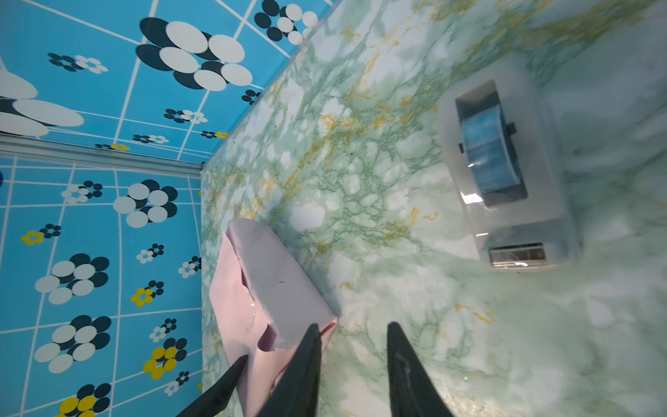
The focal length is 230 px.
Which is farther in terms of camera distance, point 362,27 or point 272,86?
point 272,86

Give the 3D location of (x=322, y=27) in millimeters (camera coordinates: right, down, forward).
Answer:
(-44, -232, 327)

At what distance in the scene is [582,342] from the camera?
137 mm

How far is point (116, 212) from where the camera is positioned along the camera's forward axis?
649 mm

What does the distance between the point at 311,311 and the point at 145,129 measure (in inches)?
25.14

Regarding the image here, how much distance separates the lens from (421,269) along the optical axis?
0.21 metres

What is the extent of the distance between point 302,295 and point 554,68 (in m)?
0.30

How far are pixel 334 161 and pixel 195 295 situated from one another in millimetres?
724

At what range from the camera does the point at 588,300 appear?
0.14m

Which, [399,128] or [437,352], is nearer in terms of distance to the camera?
[437,352]

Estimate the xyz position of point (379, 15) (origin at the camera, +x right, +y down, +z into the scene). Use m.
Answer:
(0.029, -0.193, 0.255)

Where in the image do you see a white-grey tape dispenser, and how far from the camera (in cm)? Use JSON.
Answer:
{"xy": [512, 216], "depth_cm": 13.6}

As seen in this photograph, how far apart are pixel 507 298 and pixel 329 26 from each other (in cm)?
35.6

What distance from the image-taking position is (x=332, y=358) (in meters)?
0.28

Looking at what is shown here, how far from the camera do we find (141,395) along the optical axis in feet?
2.00

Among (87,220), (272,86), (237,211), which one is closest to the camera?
(272,86)

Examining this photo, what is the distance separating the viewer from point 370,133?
0.26 metres

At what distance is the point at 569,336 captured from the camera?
14.1 cm
